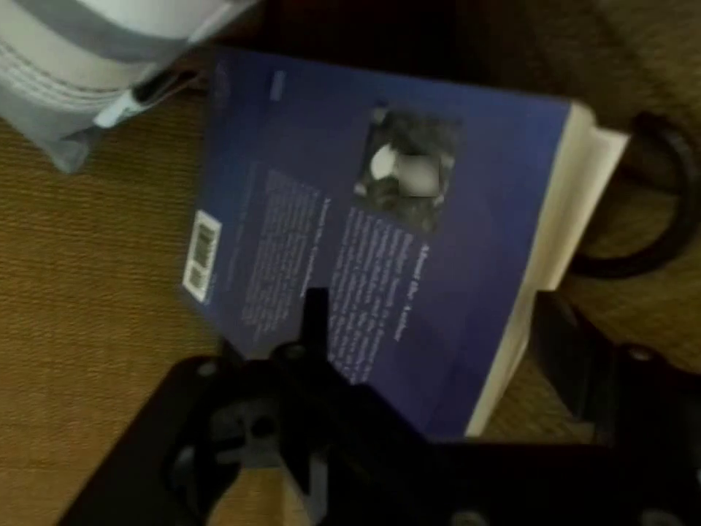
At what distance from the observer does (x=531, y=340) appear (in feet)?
0.57

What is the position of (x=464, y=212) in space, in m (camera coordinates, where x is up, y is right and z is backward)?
(0.018, 0.041, -0.197)

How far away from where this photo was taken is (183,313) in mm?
362

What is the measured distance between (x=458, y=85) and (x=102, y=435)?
0.35 meters

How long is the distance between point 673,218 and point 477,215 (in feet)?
0.20

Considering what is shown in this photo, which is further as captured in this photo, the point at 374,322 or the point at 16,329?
the point at 16,329

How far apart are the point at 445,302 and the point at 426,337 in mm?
15

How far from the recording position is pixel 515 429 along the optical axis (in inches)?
7.40

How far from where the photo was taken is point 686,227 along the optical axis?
0.543 feet

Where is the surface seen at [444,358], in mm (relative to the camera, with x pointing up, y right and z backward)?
(-35, 34, -199)

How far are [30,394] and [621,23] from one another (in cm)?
40.4

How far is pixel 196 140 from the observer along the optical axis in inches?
12.80

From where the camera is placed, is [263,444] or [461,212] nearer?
[263,444]

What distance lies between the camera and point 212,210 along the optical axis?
1.050 feet

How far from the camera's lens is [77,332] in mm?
355

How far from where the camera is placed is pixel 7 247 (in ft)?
1.07

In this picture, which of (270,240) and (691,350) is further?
(270,240)

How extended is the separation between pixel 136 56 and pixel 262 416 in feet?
0.42

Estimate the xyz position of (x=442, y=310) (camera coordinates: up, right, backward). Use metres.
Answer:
(-0.018, 0.034, -0.201)

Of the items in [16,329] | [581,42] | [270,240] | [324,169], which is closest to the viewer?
[581,42]

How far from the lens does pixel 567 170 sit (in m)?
0.17

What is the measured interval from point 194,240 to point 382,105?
0.542 ft

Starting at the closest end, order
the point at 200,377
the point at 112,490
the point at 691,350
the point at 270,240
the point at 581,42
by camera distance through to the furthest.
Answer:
the point at 112,490
the point at 200,377
the point at 691,350
the point at 581,42
the point at 270,240
